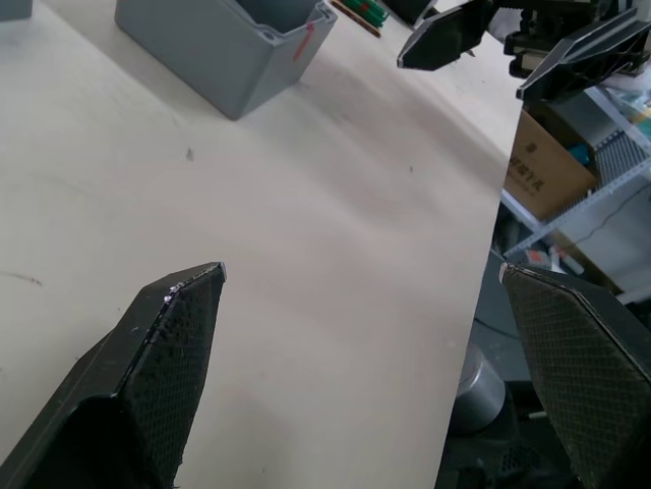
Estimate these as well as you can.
Input: From where the camera is, is pixel (x=379, y=18) the more distant one compared to pixel (x=632, y=56)?
A. No
B. Yes
Output: B.
Input: Of pixel (x=317, y=152) and pixel (x=312, y=349), which lies nearer to the camera?
A. pixel (x=317, y=152)
B. pixel (x=312, y=349)
Output: B.
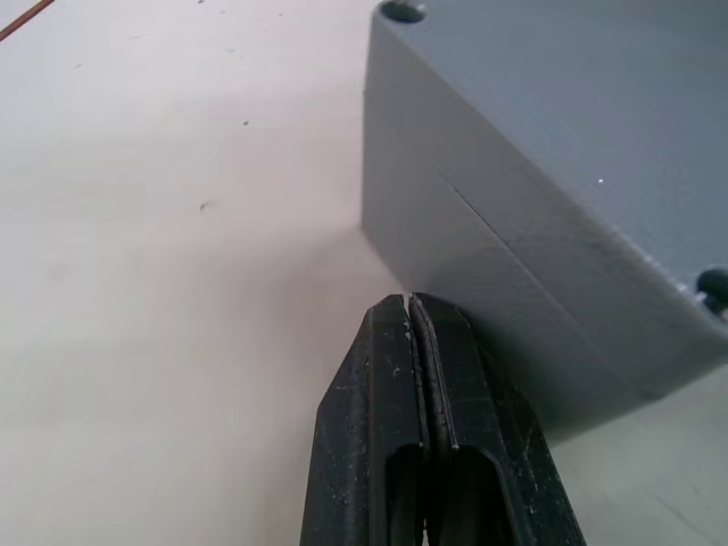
Input: Of pixel (x=418, y=140) and pixel (x=355, y=264), which lies nearer to the camera?
A. pixel (x=355, y=264)
B. pixel (x=418, y=140)
Output: B.
